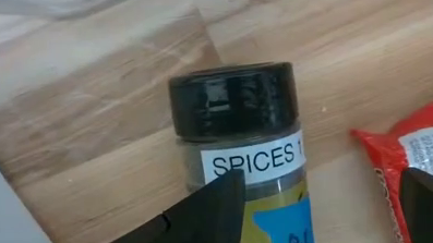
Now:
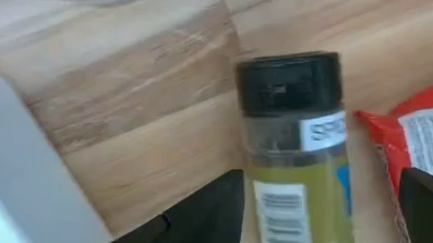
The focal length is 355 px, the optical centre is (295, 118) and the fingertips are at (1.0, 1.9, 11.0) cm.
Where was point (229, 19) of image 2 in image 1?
[204, 30]
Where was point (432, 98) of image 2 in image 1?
out of view
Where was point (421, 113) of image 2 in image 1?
[425, 132]
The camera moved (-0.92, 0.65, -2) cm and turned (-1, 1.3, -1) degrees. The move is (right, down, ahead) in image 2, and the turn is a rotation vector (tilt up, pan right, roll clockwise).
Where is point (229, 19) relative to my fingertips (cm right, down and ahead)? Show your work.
Match in image 1: (204, 30)
Lens distortion: small
Corrected for the turn = (204, 30) rotated by (1, -1.3, 1) degrees = (197, 21)
Disparity in x = 197 - 229 = -32 px
Pixels from centre = 197 - 295 = -98 px
Depth = (focal length × move right - pixels from centre × move ahead) / disparity = (355 × (-0.92) - (-98) × (-2)) / (-32) = (-326.6 - 196) / (-32) = -522.6 / (-32) = 16.3 cm
Right of the camera = (x - centre x) × depth / focal length = (229 - 295) × 16.3 / 355 = -3.0 cm
Down from the camera = (y - centre y) × depth / focal length = (19 - 118) × 16.3 / 355 = -4.5 cm
Offset = (right, down, depth) - fingertips = (-3.0, -4.5, 16.3) - (1.0, 1.9, 11.0) = (-4.0, -6.4, 5.3) cm
Would closing now pinch that exact spot? no
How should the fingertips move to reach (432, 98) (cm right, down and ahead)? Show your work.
Match in image 1: out of view, so can't triangulate
Estimated depth ≈ 17.8 cm
Right of the camera = (x - centre x) × depth / focal length = (432 - 295) × 17.8 / 355 = 6.9 cm
Down from the camera = (y - centre y) × depth / focal length = (98 - 118) × 17.8 / 355 = -1.0 cm
Offset = (right, down, depth) - fingertips = (6.9, -1.0, 17.8) - (1.0, 1.9, 11.0) = (5.9, -2.9, 6.8) cm
Would closing now pinch that exact spot? no
